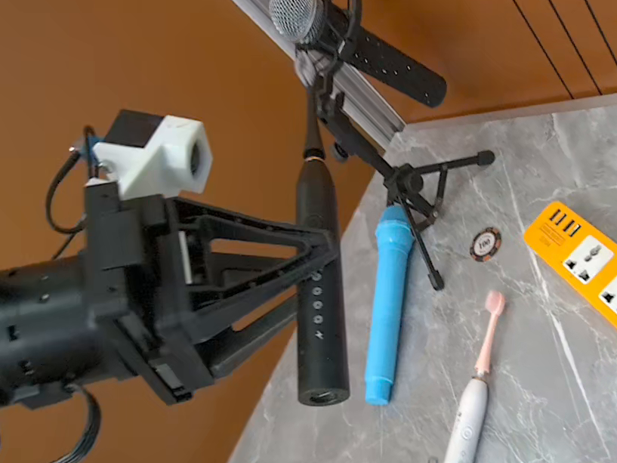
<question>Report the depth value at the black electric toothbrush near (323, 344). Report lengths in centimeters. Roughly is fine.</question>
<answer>25 cm</answer>
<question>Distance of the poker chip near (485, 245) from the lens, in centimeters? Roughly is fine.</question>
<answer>53 cm</answer>
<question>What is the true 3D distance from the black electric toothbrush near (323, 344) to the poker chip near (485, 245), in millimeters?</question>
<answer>337 mm</answer>
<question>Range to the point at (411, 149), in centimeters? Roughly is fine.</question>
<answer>76 cm</answer>
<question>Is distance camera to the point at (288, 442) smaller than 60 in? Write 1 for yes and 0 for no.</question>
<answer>1</answer>
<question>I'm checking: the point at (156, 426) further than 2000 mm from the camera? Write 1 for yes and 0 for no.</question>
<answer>0</answer>
